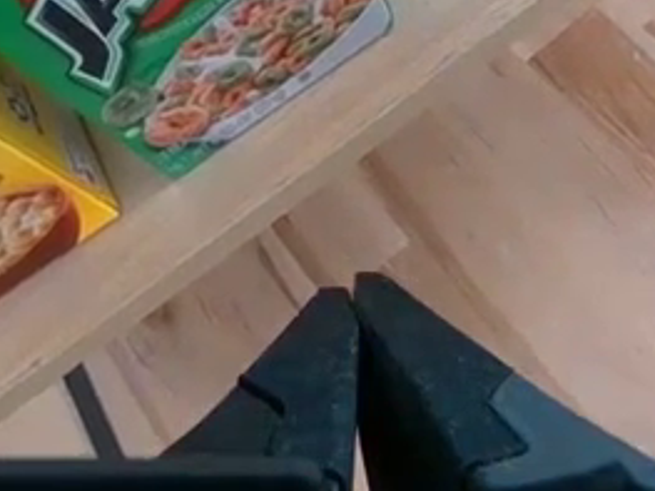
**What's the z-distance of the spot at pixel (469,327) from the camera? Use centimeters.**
Roughly 33.0 cm

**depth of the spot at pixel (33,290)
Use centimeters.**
Roughly 21.7 cm

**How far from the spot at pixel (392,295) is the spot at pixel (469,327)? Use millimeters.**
Roughly 240 mm

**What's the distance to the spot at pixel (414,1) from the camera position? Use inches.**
Roughly 8.2 in

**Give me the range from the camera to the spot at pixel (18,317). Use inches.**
Roughly 8.5 in

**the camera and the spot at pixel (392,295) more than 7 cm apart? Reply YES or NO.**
YES

